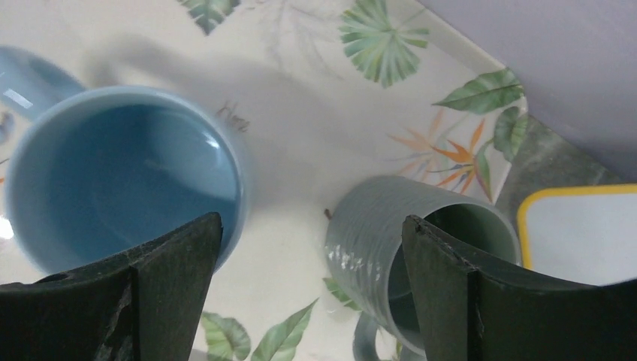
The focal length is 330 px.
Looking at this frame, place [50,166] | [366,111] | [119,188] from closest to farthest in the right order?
[50,166]
[119,188]
[366,111]

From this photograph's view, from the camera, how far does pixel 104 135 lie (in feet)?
0.55

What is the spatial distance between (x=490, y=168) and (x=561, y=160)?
0.09 metres

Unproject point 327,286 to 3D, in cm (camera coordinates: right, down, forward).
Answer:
(0.3, 8.3, 25.0)

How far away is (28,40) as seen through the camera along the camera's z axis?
0.19 meters

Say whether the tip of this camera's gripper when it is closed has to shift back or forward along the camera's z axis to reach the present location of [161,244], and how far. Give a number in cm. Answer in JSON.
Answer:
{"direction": "back", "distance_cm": 4.7}

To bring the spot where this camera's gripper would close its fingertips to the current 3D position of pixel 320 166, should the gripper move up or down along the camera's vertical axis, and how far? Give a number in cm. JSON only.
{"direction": "up", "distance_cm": 2.8}

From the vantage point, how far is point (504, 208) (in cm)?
29.5

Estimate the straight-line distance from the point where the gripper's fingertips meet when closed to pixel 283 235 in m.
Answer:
0.10

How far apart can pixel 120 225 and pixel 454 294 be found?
0.599ft

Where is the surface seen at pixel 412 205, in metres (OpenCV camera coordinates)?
(0.050, 0.015, 0.183)

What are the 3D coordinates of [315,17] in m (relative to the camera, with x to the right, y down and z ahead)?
(-0.006, -0.115, 0.233)

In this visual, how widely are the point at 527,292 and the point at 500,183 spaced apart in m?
0.24

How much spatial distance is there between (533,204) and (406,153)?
0.373 ft

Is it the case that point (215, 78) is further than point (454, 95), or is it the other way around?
point (454, 95)

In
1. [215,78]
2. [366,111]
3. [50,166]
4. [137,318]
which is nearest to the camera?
[137,318]

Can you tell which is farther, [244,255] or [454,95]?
[454,95]

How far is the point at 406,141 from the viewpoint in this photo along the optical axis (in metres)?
0.26

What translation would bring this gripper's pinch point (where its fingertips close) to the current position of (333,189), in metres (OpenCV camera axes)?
(0.012, -0.011, 0.096)

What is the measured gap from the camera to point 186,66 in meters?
0.21

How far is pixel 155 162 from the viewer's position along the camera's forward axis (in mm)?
198

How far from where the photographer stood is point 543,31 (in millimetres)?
217

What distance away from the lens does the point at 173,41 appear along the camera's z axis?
0.688ft

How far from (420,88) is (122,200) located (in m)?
0.22

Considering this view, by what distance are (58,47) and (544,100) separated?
0.36 m

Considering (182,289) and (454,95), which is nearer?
(182,289)

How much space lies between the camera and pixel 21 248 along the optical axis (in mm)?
122
